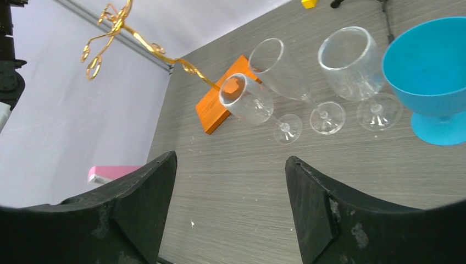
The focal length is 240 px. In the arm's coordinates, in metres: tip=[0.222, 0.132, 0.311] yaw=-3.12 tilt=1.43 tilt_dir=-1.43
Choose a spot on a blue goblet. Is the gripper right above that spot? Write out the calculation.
Blue goblet: at (424, 57)
Going straight down, the gripper lands at: (367, 218)
Offset right in the image ≈ 0.129 m
Offset up in the image ≈ 0.149 m
Image right, in the arm's axes = (cos(yaw), sin(yaw)) = (cos(-3.12), sin(-3.12)) = (-1.000, -0.022)
Image up, in the arm's axes = (-sin(yaw), cos(yaw)) = (0.022, -1.000)
Move = offset right × image right + offset up × image up = 0.129 × (-1.000, -0.022) + 0.149 × (0.022, -1.000) = (-0.126, -0.152) m
New position = tip + move = (0.222, 0.132) + (-0.126, -0.152) = (0.096, -0.020) m
Distance to move = √((-0.126)² + (-0.152)²) = 0.197 m
Lined up (within 0.02 m)? 0.197 ≥ 0.02, so no
